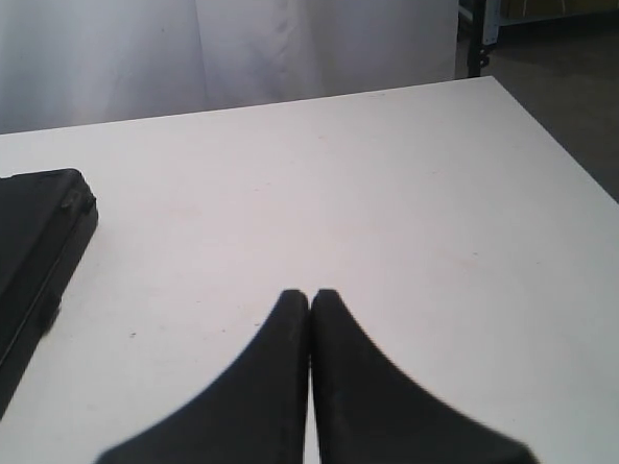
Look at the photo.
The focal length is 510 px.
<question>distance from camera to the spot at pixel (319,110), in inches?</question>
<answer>24.9 inches or so.</answer>
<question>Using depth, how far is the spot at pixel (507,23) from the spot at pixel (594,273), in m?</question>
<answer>~2.635 metres</answer>
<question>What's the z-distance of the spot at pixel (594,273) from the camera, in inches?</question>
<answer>Roughly 14.5 inches.</answer>
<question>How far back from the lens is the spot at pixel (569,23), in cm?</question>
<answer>It's roughly 280.4 centimetres from the lens.</answer>
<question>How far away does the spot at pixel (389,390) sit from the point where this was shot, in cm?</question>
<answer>7.5 centimetres from the camera.</answer>
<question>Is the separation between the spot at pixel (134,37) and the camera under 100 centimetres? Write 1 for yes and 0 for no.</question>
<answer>1</answer>
